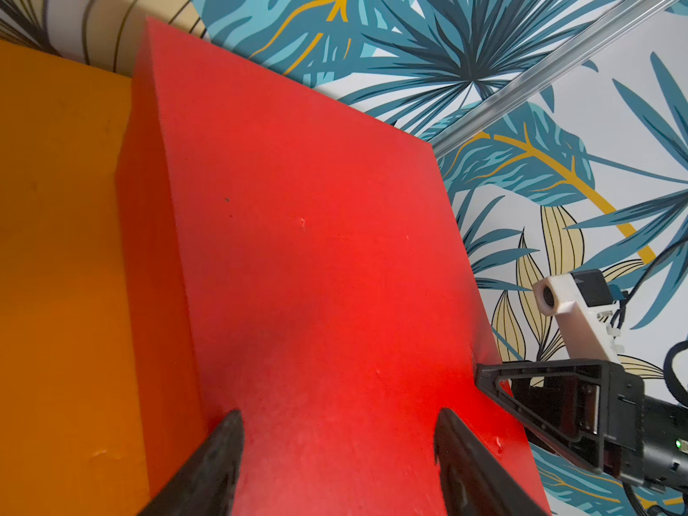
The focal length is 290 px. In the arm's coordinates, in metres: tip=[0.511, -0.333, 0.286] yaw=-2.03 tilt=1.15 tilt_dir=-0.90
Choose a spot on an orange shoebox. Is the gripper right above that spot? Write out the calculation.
Orange shoebox: pixel (16, 267)
Spot straight below the gripper: (288, 421)
Offset right in the image ~ -0.106 m
Offset up in the image ~ 0.069 m
Image right, in the arm's axes = (cos(yaw), sin(yaw)) = (cos(-2.03), sin(-2.03)) = (-0.443, -0.896)
Image up, in the arm's axes = (-sin(yaw), cos(yaw)) = (0.896, -0.443)
Move = offset right * image right + offset up * image up = -0.106 * (-0.443, -0.896) + 0.069 * (0.896, -0.443) = (0.109, 0.064) m
Target = tip + move = (0.511, -0.333) + (0.109, 0.064) = (0.620, -0.269) m
Length of the move = sqrt(0.109**2 + 0.064**2) = 0.126 m
Lined up (within 0.02 m)? 0.126 >= 0.02, so no
